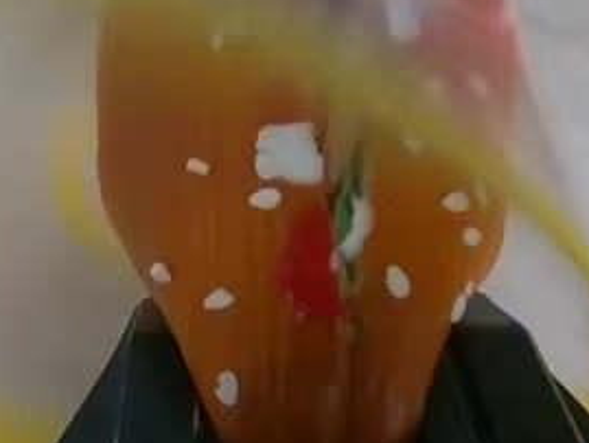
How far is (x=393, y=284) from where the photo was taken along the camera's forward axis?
6.5cm

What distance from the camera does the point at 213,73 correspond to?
0.067 m

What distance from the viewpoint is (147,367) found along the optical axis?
6.7 centimetres

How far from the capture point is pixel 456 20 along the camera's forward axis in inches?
2.91

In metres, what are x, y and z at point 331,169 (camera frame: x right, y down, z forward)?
(0.003, -0.004, 0.065)

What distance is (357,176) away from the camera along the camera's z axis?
0.065 m

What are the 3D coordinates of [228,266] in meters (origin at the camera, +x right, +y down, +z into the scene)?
(-0.005, 0.003, 0.064)

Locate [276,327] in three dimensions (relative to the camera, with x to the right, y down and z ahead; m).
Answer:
(-0.001, 0.008, 0.063)

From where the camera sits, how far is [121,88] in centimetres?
7.0

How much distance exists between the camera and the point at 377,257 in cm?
6.5

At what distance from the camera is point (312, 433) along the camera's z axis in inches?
2.51

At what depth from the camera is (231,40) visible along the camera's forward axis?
0.224ft

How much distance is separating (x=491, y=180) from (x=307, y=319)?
0.019 meters

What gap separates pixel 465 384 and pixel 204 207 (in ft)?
0.079
